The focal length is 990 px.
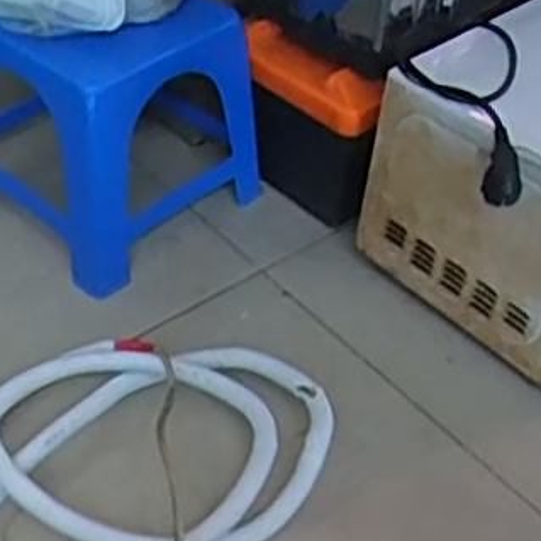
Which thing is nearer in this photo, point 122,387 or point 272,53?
point 122,387

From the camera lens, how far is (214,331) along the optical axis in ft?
3.37

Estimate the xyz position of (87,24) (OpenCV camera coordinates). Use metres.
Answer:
(-0.183, -0.246, 0.978)

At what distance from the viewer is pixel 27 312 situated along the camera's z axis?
1073 millimetres

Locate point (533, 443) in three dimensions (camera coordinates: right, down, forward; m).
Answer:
(0.252, 0.166, 0.956)

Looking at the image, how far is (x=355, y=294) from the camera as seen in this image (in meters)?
1.10

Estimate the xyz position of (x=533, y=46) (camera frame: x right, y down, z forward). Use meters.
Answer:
(0.362, -0.308, 1.347)

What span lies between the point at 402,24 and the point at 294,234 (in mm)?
284

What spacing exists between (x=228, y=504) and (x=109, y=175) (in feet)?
1.17

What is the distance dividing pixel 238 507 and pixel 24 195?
450mm

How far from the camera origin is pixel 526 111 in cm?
140.6

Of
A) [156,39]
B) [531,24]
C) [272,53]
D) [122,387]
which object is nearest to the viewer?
[122,387]

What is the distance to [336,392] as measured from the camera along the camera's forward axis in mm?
945

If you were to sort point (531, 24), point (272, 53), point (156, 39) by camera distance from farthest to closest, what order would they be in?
1. point (531, 24)
2. point (272, 53)
3. point (156, 39)

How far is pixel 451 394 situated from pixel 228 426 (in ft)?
0.79

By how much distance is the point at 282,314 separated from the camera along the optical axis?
104.7cm

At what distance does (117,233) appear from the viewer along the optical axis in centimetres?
104.3

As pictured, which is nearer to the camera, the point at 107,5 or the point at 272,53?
the point at 107,5

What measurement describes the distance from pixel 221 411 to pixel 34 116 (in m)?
0.44

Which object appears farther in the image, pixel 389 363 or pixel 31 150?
pixel 31 150

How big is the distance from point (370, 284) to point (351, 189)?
0.11 metres

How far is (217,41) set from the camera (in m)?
1.08

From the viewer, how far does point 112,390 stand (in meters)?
0.93
